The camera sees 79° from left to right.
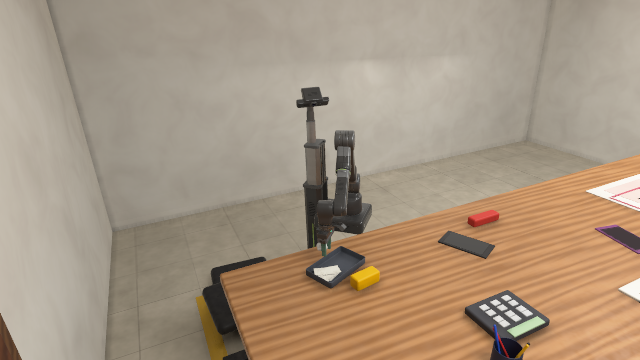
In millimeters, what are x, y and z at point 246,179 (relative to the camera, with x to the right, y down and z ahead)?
(-810, -6, 4280)

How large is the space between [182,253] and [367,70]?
2778mm

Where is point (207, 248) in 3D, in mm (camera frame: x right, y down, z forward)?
(-1023, 623, 3534)

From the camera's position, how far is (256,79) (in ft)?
12.934

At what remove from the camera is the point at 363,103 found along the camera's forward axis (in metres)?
4.571

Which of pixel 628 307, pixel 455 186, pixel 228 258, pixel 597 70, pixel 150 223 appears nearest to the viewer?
pixel 628 307

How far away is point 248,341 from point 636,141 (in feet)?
17.311

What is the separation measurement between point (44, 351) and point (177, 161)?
2572 mm

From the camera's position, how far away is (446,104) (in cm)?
511.0

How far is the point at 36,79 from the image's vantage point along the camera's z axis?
2.238 meters

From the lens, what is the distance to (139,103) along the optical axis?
11.702 feet

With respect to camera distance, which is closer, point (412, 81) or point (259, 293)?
point (259, 293)

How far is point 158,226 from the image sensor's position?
12.917 ft

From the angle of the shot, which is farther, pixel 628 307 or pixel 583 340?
pixel 628 307

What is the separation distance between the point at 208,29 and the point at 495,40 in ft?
12.039

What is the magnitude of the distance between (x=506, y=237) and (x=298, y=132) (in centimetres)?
273.0

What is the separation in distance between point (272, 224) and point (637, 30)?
15.274 ft

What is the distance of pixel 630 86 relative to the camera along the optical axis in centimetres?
460.1

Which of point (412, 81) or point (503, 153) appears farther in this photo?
point (503, 153)

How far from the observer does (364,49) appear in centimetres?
433.3

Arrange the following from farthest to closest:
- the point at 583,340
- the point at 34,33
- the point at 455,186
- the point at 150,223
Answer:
the point at 455,186, the point at 150,223, the point at 34,33, the point at 583,340

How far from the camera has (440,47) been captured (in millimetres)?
4755

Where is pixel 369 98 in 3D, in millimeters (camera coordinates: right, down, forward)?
(584, -961, 4582)
